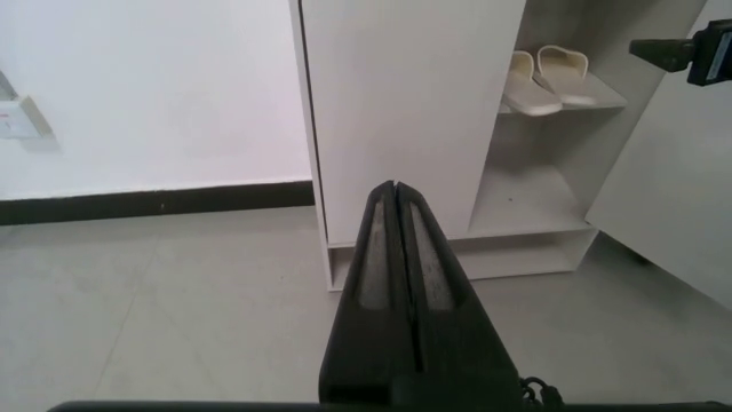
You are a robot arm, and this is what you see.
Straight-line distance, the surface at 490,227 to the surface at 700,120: 271 millimeters.
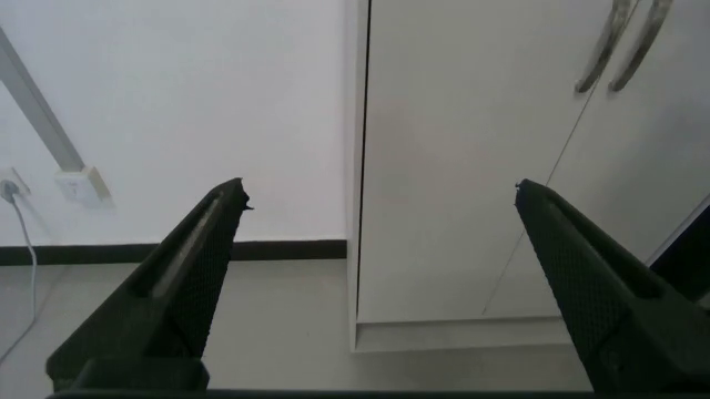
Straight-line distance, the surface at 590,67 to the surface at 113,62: 593 millimeters.
